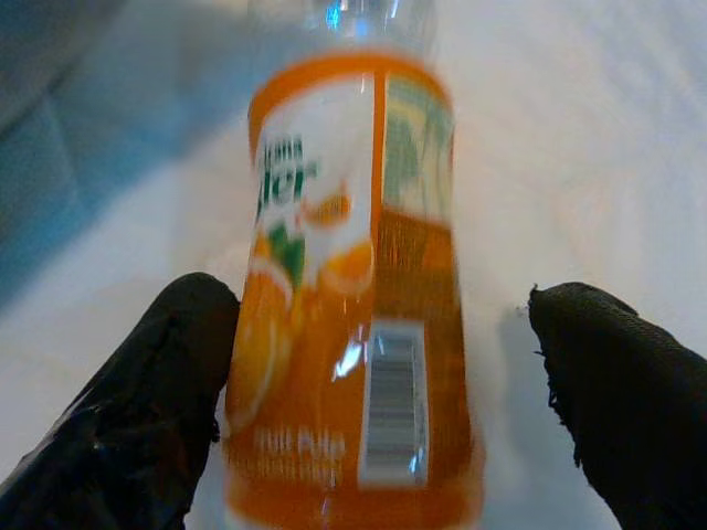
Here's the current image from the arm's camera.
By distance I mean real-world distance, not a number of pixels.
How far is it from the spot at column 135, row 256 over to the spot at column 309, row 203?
2.3 inches
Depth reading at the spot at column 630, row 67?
7.0 inches
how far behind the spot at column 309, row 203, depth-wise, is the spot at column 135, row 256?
1.3 inches
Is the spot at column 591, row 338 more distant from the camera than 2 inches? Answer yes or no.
yes
